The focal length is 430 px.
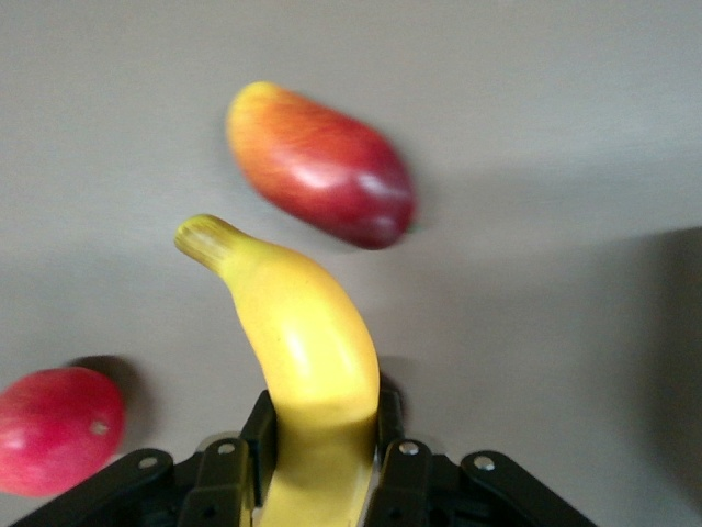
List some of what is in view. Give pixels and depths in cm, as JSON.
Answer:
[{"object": "red-and-yellow mango", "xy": [318, 165], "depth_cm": 21.6}, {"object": "pinkish-red round fruit", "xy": [55, 428], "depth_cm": 24.2}, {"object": "banana", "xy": [296, 329], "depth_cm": 13.7}]

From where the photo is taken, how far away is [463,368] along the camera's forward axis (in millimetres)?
289

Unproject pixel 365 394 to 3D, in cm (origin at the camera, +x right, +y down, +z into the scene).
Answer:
(0.4, 4.2, 14.2)

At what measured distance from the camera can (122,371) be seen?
300 millimetres

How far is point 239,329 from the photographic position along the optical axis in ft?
0.95

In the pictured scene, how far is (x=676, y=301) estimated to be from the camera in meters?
0.28

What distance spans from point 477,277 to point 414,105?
4.59 inches

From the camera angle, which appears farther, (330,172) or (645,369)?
(645,369)

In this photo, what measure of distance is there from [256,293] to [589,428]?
266 mm

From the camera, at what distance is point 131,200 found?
0.28 m

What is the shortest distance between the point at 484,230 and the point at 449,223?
23mm

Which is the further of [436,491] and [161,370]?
[161,370]

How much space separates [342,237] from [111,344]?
0.619ft

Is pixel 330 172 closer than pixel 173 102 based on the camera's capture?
Yes

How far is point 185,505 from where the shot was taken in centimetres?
8.7

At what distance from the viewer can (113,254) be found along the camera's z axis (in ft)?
0.94

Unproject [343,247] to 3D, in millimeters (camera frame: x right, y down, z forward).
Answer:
(-7, -14, 280)

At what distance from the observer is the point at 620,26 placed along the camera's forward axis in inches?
9.95
